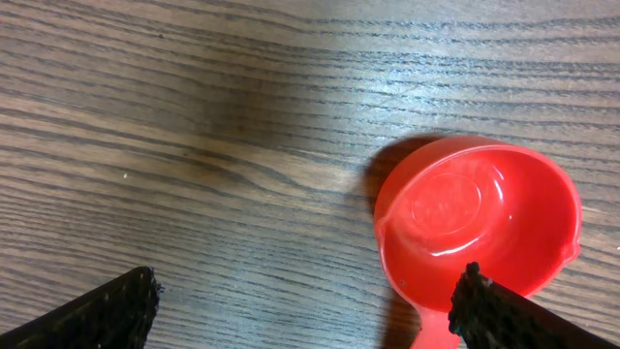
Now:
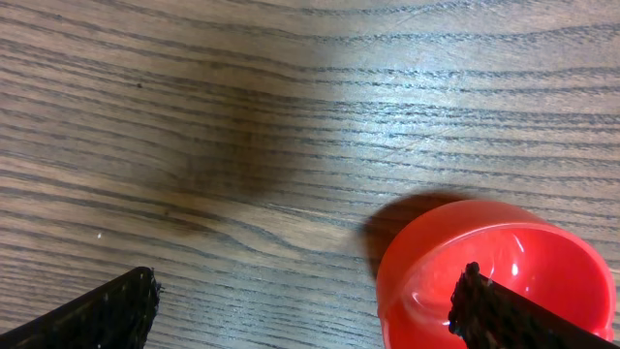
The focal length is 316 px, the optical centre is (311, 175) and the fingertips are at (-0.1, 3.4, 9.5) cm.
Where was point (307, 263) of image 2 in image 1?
[312, 201]
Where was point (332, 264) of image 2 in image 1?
[335, 202]
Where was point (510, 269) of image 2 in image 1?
[493, 198]
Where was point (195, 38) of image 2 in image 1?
out of view
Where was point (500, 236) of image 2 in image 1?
[481, 165]
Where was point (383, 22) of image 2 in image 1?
out of view
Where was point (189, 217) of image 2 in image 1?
[206, 159]
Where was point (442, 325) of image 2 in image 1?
[431, 256]
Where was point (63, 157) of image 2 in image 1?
[92, 103]
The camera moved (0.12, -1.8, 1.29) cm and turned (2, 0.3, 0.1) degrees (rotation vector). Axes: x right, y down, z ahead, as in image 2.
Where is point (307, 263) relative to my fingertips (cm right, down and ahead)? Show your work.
Match in image 1: (312, 201)
Lens distortion: small
Corrected for the turn = (312, 201) rotated by (-2, -0.3, -0.1) degrees = (310, 212)
Disparity in y = 212 − 263 = -51 px
Pixels from centre = 212 − 175 = 37 px
Depth = (focal length × move down − pixels from centre × move ahead) ÷ disparity = (316 × (-1.8) − 37 × 1.29) ÷ (-51) = (-568.8 − 47.73) ÷ (-51) = -616.53 ÷ (-51) = 12.1 cm
Right of the camera = (x − centre x) × depth ÷ focal length = (307 − 311) × 12.1 ÷ 316 = -0.2 cm
Down from the camera = (y − centre y) × depth ÷ focal length = (263 − 175) × 12.1 ÷ 316 = 3.4 cm
Offset = (right, down, depth) − fingertips = (-0.2, 3.4, 12.1) − (-0.1, 3.4, 9.5) = (-0.1, 0.0, 2.6) cm
Would closing now pinch that exact spot? no
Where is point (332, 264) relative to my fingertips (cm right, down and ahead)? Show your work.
Match in image 1: (335, 202)
Lens distortion: small
Corrected for the turn = (335, 202) rotated by (-2, -0.3, -0.1) degrees = (333, 213)
Disparity in y = 213 − 264 = -51 px
Pixels from centre = 213 − 175 = 38 px
Depth = (focal length × move down − pixels from centre × move ahead) ÷ disparity = (316 × (-1.8) − 38 × 1.29) ÷ (-51) = (-568.8 − 49.02) ÷ (-51) = -617.82 ÷ (-51) = 12.1 cm
Right of the camera = (x − centre x) × depth ÷ focal length = (332 − 311) × 12.1 ÷ 316 = 0.8 cm
Down from the camera = (y − centre y) × depth ÷ focal length = (264 − 175) × 12.1 ÷ 316 = 3.4 cm
Offset = (right, down, depth) − fingertips = (0.8, 3.4, 12.1) − (-0.1, 3.4, 9.5) = (0.9, 0.0, 2.6) cm
Would closing now pinch that exact spot? no
